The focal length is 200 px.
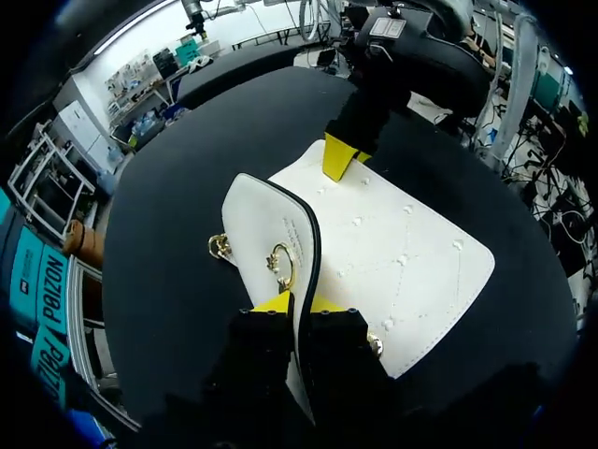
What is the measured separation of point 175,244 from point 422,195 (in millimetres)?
312

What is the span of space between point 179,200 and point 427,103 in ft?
7.880

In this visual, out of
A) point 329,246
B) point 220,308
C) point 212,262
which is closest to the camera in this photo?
point 329,246

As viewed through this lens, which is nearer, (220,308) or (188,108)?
(220,308)

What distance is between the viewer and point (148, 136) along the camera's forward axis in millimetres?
1094

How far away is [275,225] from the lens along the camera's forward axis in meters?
0.129

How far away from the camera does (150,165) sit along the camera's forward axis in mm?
375

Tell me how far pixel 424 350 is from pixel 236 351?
0.478 feet

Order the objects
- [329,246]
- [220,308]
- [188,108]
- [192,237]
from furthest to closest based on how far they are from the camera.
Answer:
[188,108] → [192,237] → [220,308] → [329,246]

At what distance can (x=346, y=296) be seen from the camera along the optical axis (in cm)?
13.8

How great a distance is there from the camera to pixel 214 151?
12.33 inches

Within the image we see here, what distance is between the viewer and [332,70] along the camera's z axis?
1563 mm

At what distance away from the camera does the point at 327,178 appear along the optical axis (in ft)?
0.578

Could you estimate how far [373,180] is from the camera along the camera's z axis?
158mm

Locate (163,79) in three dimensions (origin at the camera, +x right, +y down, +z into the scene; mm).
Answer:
(-2832, -2989, 2588)

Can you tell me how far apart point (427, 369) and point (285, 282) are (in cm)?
14.7

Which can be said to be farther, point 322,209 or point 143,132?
point 143,132

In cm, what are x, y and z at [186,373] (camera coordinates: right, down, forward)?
(-12.2, 16.5, 14.1)

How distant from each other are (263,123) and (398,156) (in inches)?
9.37

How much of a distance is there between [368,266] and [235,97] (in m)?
0.525

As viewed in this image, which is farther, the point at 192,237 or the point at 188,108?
the point at 188,108

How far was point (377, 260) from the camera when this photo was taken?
14.0 cm

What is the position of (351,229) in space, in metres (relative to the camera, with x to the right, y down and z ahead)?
(0.042, 0.006, 0.152)
